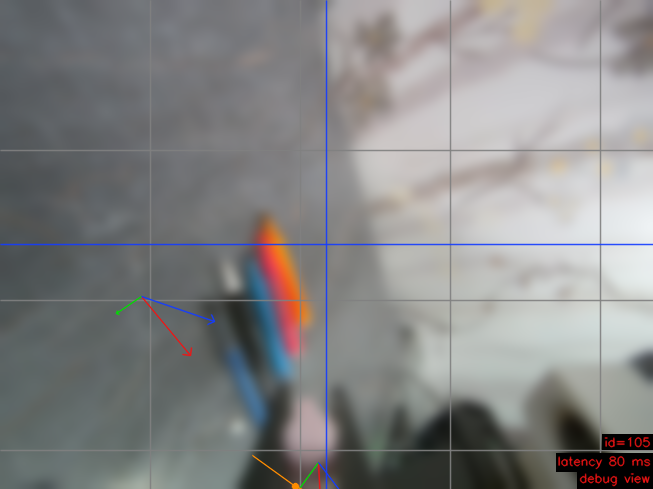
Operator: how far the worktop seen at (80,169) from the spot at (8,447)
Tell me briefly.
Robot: About 12.9cm apart.
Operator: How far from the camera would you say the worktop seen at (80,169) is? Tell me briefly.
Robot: Roughly 15.0cm from the viewpoint.
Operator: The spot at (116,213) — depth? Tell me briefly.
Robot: The spot at (116,213) sits about 16.3cm away.
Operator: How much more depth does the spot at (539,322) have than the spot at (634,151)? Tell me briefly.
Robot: 12.8cm behind.
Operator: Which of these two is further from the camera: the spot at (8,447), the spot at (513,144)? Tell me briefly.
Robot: It's the spot at (513,144).
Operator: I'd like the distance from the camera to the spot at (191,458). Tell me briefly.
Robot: It's roughly 18.0cm from the lens.
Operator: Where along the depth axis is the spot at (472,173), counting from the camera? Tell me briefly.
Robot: The depth is 55.2cm.
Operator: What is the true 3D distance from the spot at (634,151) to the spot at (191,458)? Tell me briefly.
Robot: 69.0cm
